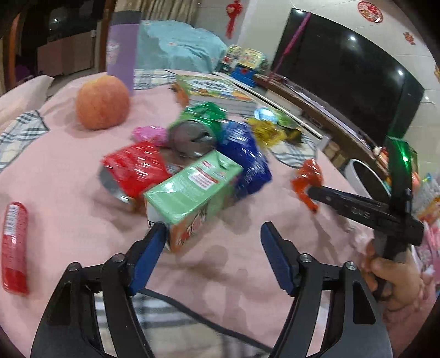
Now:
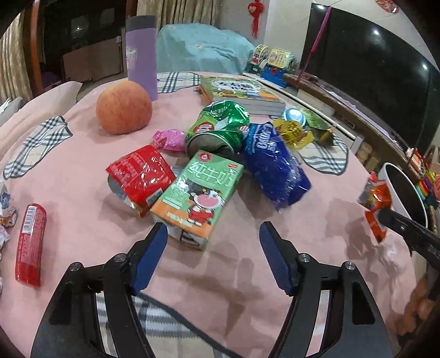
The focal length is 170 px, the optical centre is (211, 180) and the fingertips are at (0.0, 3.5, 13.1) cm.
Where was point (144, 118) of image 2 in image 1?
[123, 114]
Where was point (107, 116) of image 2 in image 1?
[88, 111]
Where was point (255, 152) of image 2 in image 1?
[235, 149]
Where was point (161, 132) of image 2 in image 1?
[141, 128]
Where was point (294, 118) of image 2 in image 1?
[267, 118]
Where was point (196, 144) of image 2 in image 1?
[179, 141]
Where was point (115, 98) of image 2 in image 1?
[97, 93]
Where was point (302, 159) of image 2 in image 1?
[273, 155]
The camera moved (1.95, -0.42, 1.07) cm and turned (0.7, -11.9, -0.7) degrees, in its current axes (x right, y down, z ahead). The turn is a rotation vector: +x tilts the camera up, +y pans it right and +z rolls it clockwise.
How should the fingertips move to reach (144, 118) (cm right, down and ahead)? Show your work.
In image 1: (123, 114)
Lens distortion: too large to triangulate
Estimated depth ≈ 23.7 cm
Right of the camera ≈ -10.5 cm
Down from the camera ≈ -9.7 cm
Offset = (right, down, depth) − fingertips = (-10.5, -9.7, 23.7) − (0.0, 3.5, 13.1) = (-10.5, -13.2, 10.6) cm
Between the fingers? no
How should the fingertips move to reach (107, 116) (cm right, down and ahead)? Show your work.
In image 1: (88, 111)
Lens distortion: too large to triangulate
Estimated depth ≈ 20.4 cm
Right of the camera ≈ -15.4 cm
Down from the camera ≈ -9.5 cm
Offset = (right, down, depth) − fingertips = (-15.4, -9.5, 20.4) − (0.0, 3.5, 13.1) = (-15.4, -13.0, 7.3) cm
Between the fingers? no
